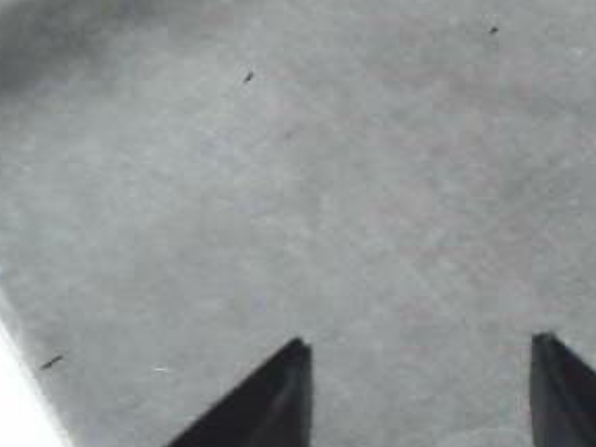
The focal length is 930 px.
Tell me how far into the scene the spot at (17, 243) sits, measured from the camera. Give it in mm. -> Around 460 mm.
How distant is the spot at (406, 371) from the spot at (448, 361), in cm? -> 1.7 cm
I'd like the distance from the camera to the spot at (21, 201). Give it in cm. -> It's about 47.1 cm away.
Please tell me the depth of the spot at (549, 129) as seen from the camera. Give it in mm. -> It's 399 mm away.
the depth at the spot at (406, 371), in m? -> It's roughly 0.369 m from the lens.
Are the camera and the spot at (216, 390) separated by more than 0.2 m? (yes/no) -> yes
